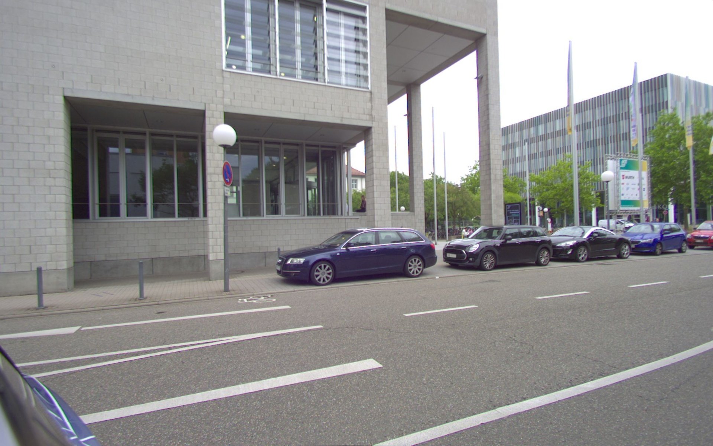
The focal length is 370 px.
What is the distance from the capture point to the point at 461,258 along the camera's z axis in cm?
1220

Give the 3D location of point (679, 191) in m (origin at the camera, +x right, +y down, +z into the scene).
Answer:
(32.52, -2.87, 36.63)

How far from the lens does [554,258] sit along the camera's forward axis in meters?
13.5

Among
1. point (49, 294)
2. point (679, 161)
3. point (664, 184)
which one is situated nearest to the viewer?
point (49, 294)

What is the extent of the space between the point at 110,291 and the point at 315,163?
10619mm

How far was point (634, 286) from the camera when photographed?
8850 mm

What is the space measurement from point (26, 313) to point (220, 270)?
421 centimetres

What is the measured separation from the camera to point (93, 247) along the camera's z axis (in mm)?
11548

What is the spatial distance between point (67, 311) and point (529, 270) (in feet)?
43.3

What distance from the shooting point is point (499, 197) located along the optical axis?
15131mm

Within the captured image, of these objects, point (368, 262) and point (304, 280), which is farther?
point (368, 262)

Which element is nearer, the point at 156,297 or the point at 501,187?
the point at 156,297

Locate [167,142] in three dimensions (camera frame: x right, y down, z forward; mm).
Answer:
(-6434, -2720, 13011)

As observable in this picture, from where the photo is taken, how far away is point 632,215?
2244 cm

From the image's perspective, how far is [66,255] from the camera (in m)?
9.28

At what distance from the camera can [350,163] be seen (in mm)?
15995

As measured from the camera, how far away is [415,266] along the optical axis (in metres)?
10.8

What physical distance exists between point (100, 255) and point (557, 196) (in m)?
51.6

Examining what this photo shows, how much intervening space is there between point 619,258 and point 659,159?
29.1 m

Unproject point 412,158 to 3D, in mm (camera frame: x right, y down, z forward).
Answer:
(3316, -3331, 20155)

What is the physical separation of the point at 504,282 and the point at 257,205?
381 inches

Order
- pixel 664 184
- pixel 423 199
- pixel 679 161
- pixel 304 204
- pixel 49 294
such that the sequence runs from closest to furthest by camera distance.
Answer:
1. pixel 49 294
2. pixel 304 204
3. pixel 423 199
4. pixel 679 161
5. pixel 664 184

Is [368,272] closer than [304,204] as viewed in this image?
Yes
